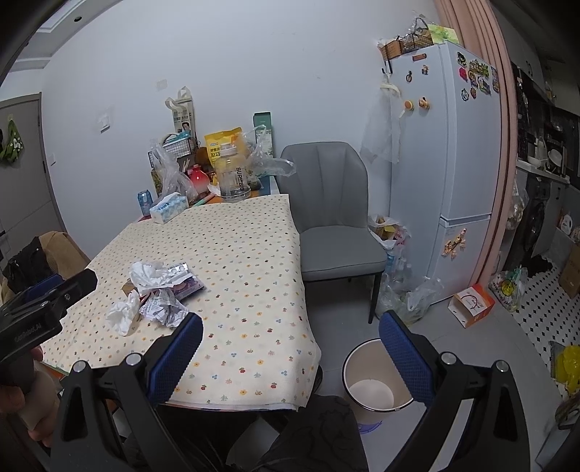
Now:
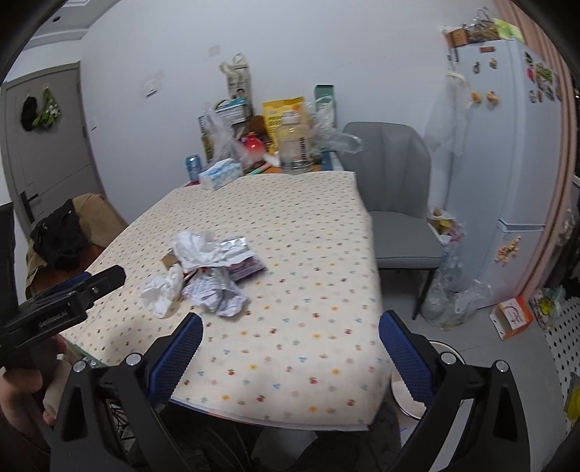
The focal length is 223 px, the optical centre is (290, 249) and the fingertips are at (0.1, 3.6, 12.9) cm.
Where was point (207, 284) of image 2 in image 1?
[157, 302]
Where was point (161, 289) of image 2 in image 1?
[123, 311]
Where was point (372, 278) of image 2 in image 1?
[293, 286]
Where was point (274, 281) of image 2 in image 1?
[211, 297]
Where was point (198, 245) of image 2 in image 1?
[148, 272]
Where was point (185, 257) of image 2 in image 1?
[139, 283]
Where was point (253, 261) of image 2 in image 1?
[193, 282]
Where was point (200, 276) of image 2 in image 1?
[152, 297]
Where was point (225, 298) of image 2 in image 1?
[171, 312]
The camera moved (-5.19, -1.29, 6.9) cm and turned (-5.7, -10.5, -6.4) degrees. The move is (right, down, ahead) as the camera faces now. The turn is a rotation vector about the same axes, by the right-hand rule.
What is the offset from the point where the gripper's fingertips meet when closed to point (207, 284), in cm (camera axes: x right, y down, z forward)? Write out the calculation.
Match in image 1: (157, 302)
Lens distortion: too large to triangulate
Estimated depth ≈ 27.4 cm
Right of the camera ≈ -10.7 cm
Down from the camera ≈ 4.5 cm
From the fingertips = (right, down, depth) − fingertips = (-10.7, 4.5, 27.4) − (0.1, 3.6, 12.9) = (-10.8, 0.9, 14.5) cm
Is that point where the fingertips would close? no
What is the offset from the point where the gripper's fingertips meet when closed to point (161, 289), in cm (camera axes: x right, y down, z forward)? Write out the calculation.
Match in image 1: (123, 311)
Lens distortion: too large to triangulate
Estimated depth ≈ 29.1 cm
Right of the camera ≈ -19.4 cm
Down from the camera ≈ 6.1 cm
From the fingertips = (right, down, depth) − fingertips = (-19.4, 6.1, 29.1) − (0.1, 3.6, 12.9) = (-19.5, 2.5, 16.2) cm
Is that point where the fingertips would close? no
